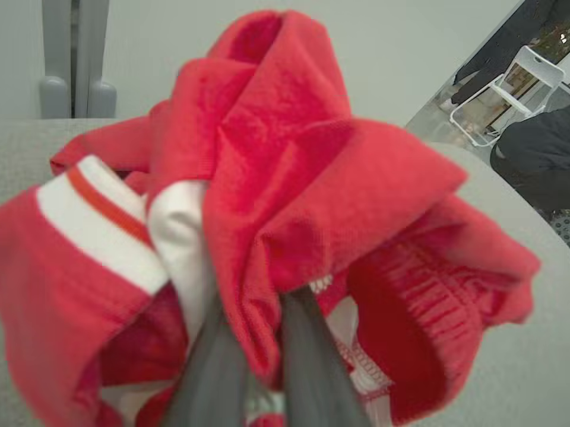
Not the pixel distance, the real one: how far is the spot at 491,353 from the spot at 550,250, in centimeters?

I'd say 45.7 centimetres.

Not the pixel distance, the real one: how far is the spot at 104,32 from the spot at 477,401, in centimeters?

I'd say 60.1 centimetres.

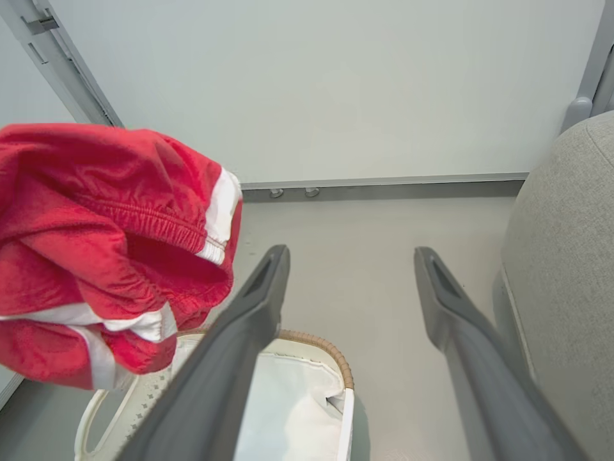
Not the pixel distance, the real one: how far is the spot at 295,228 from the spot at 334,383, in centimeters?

I'd say 44.1 centimetres.

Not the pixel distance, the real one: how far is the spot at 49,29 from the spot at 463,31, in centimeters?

I'd say 75.4 centimetres.

